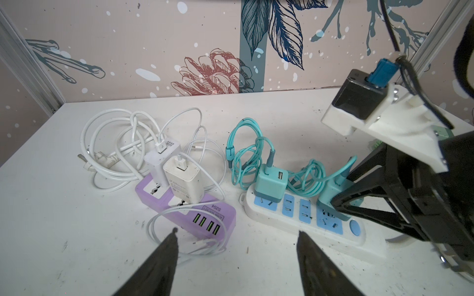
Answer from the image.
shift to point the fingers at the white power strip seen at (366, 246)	Right 6.6 inches, then down 4.6 inches
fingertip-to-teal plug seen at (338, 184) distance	6.6 inches
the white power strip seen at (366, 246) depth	8.4 inches
